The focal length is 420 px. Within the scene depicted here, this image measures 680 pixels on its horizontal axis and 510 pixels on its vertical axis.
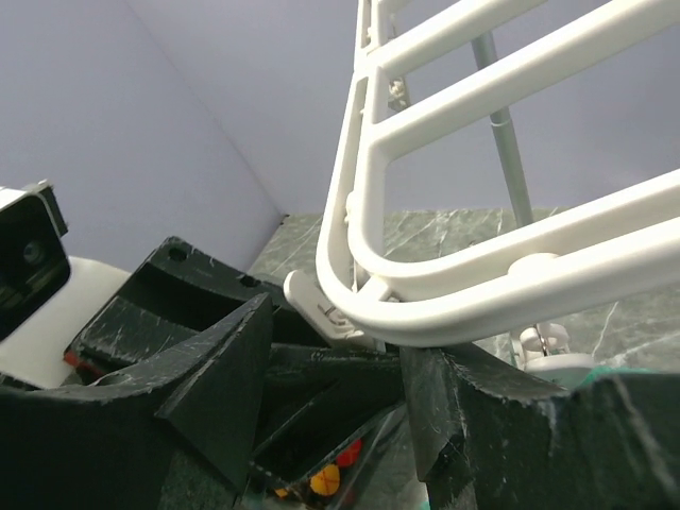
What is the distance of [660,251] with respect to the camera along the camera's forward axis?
0.08m

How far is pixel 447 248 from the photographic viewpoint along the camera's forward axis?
751 millimetres

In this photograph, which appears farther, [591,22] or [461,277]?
[591,22]

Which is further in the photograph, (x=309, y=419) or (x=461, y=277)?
(x=309, y=419)

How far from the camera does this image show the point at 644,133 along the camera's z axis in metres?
0.56

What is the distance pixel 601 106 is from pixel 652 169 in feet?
0.41

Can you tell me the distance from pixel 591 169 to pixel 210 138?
766 millimetres

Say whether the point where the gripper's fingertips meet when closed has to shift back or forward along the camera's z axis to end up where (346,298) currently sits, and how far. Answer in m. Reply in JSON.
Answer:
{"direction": "back", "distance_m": 0.038}

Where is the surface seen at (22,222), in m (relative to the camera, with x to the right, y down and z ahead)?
(-0.113, -0.010, 0.143)

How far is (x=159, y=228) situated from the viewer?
85.7 cm

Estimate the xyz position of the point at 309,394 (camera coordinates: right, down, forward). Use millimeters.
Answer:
(-15, 54, 159)

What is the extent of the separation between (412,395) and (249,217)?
0.98 meters

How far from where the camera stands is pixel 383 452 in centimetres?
54.8

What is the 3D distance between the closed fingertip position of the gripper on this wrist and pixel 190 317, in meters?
0.06

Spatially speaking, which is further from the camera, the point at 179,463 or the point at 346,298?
the point at 346,298

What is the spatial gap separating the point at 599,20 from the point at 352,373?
146 mm

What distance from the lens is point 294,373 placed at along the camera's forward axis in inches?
6.05

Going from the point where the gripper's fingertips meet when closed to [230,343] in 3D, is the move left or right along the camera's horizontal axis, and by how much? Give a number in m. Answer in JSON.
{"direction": "left", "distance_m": 0.023}

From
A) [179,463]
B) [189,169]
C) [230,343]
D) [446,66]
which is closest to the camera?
[179,463]

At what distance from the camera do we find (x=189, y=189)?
90.9cm

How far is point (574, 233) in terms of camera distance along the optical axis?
0.10 meters

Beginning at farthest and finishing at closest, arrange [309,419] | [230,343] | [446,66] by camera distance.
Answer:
[446,66], [309,419], [230,343]

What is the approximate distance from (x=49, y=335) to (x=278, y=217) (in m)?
0.98

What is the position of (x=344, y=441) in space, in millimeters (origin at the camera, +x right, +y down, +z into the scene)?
(-1, 75, 166)

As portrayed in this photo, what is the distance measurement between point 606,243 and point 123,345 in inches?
5.71

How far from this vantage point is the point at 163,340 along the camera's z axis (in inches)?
5.79

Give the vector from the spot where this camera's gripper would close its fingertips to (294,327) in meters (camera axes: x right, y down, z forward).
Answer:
(-0.016, 0.011, 0.015)
